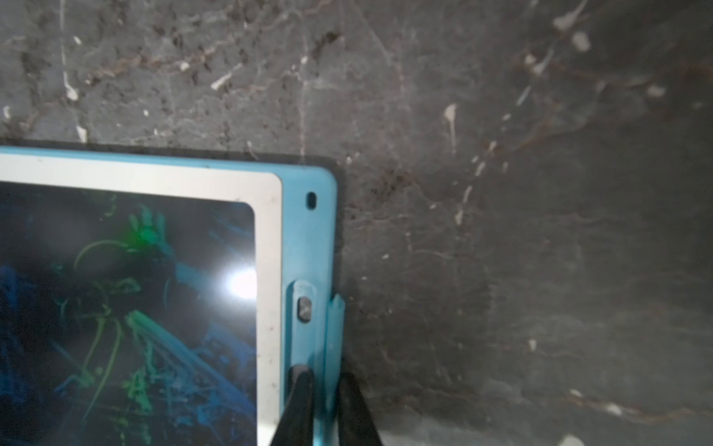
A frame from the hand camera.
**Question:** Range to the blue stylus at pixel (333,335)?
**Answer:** 0.087 m.

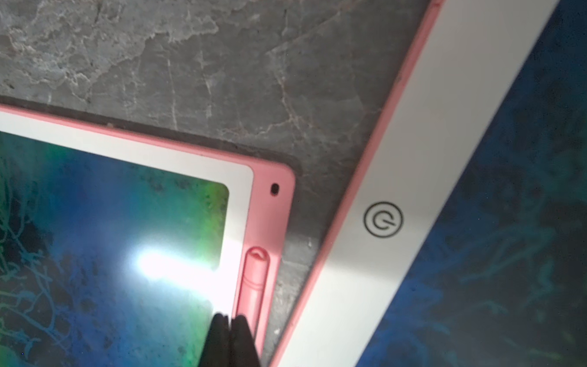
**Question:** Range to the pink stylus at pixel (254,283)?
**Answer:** 0.123 m.

